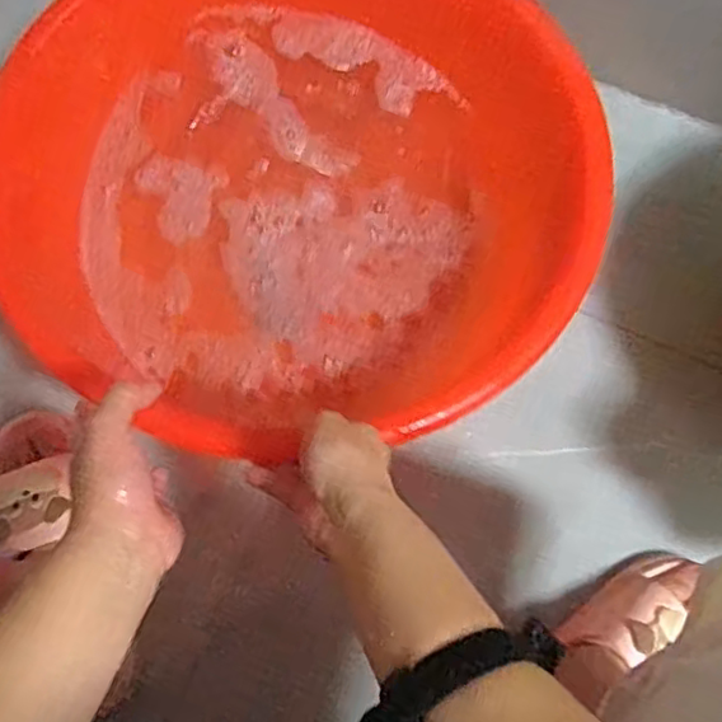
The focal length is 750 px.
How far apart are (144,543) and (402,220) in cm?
45.5

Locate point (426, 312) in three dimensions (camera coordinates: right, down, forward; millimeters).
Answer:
(61, -46, 721)

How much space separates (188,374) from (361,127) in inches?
11.88

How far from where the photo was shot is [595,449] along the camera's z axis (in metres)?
0.727

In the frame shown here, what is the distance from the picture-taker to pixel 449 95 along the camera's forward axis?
768 mm

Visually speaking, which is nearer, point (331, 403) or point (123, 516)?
point (123, 516)

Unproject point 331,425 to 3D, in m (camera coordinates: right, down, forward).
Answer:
(-0.019, 0.039, 0.454)

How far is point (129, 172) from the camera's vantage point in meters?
0.726

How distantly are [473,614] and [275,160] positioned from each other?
50.5 cm

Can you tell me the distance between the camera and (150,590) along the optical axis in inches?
15.40

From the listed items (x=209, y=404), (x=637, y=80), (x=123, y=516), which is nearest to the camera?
(x=123, y=516)

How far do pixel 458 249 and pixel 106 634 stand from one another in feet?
1.645

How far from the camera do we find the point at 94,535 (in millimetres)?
375

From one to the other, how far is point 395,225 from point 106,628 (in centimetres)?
49.4

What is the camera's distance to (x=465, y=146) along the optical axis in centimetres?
76.6

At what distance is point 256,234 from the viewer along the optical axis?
72.5 cm

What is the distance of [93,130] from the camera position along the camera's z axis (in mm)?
711

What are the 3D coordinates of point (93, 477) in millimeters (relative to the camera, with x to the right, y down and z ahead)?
(-143, 62, 392)

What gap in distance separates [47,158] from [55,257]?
3.69 inches

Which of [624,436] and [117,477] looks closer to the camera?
[117,477]

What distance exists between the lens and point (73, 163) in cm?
70.4

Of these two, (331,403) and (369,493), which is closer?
(369,493)

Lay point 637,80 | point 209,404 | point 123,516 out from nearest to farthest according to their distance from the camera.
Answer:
point 123,516 → point 209,404 → point 637,80
